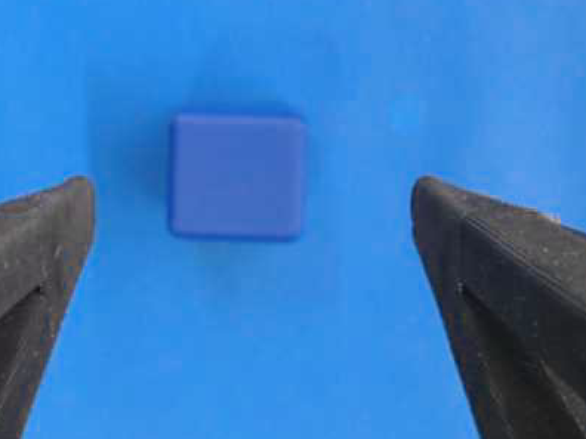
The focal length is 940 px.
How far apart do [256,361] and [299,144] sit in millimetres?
87

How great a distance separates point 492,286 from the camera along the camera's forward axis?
0.125m

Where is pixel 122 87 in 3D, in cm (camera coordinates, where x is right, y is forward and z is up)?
(-5.8, 31.4, 4.4)

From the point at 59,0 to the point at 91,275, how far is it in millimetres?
94

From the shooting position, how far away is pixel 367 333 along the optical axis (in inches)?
13.06

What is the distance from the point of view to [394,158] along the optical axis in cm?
32.4

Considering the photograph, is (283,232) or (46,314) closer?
(46,314)

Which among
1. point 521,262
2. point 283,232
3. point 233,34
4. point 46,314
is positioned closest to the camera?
point 521,262

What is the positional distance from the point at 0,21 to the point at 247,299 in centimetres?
12.7

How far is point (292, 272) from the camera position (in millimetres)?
327

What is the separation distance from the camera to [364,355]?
13.09 inches

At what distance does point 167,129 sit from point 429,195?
177mm

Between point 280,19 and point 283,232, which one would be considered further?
point 280,19

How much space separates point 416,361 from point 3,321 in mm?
215

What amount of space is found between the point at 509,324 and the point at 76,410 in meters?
0.239

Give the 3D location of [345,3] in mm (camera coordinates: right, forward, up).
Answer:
(18, 316, 73)

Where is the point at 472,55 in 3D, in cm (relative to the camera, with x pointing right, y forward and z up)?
(6.1, 32.0, 5.6)

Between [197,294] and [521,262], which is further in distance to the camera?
[197,294]

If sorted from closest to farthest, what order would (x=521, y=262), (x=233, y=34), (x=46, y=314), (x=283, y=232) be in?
(x=521, y=262), (x=46, y=314), (x=283, y=232), (x=233, y=34)

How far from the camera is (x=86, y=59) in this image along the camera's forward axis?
0.312 m

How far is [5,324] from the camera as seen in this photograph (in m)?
0.140

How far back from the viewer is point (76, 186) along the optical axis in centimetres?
15.5

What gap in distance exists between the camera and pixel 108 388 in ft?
1.079
